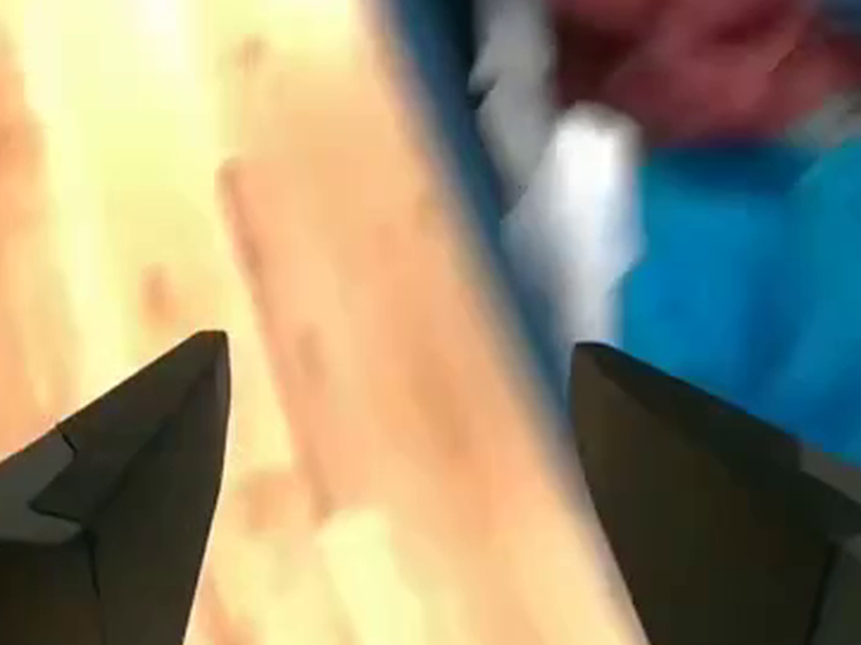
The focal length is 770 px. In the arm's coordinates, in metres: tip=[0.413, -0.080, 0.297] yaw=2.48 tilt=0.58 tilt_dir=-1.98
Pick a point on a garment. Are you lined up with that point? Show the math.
Garment: pixel (790, 305)
Where the gripper would land: (444, 387)
Gap right in the picture ≈ 0.094 m
Gap up in the picture ≈ 0.020 m
Picture right, in the arm's axes = (cos(yaw), sin(yaw)) = (cos(2.48), sin(2.48)) = (-0.789, 0.614)
Picture up, in the arm's axes = (-sin(yaw), cos(yaw)) = (-0.614, -0.789)
Move = gap right × picture right + gap up × picture up = 0.094 × (-0.789, 0.614) + 0.020 × (-0.614, -0.789) = (-0.086, 0.042) m
Goal = tip + move = (0.413, -0.080) + (-0.086, 0.042) = (0.327, -0.038) m
Length of the move = √((-0.086)² + 0.042²) = 0.096 m
Lined up (within 0.02 m)? 0.096 ≥ 0.02, so no
